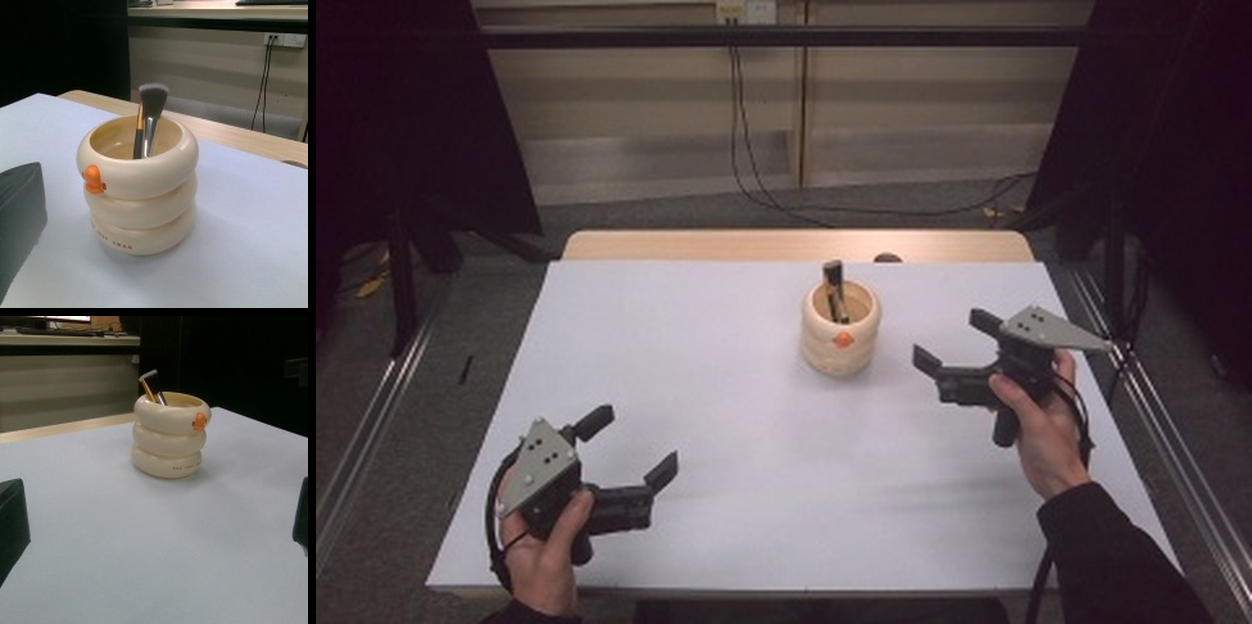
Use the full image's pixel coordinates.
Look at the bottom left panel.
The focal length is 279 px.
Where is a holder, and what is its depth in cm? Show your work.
Location: (169, 434)
Opposite edges: (132, 433), (205, 437)
Apparent span = √((205 - 132)² + (437 - 433)²) = 73 px
Real span ≈ 9.6 cm
Distance from the camera = focal length · real span / apparent span = 279 · 9.6 / 73 = 36.7 cm
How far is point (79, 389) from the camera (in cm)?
168.2
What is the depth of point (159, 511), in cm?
31.3
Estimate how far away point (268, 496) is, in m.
0.36
